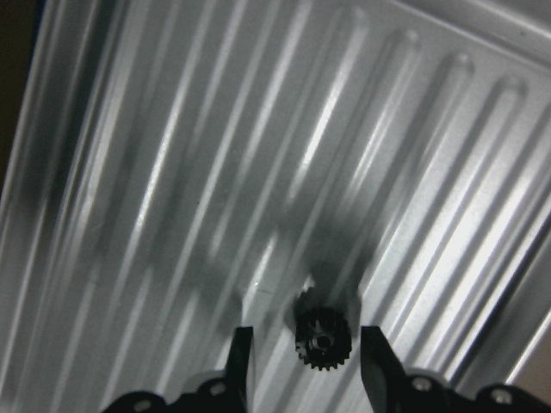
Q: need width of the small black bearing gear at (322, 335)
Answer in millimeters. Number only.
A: 21
